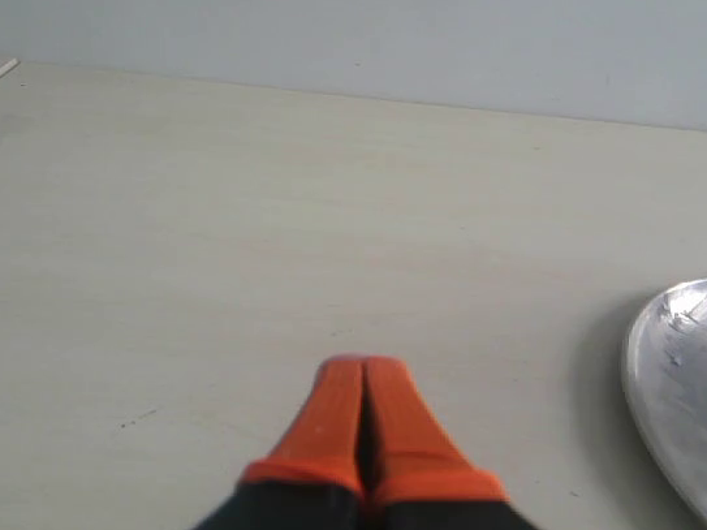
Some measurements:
> What's the z-distance of the surface at x=643, y=301 from the camera? (in inches) A rough figure will do.
17 inches
> If I'm looking through this camera, how far away is the surface at x=589, y=505? (in inches) A rough figure will do.
12 inches
> what is distance of the surface at x=89, y=508 to the camera
(in inches) A rough figure will do.
11 inches
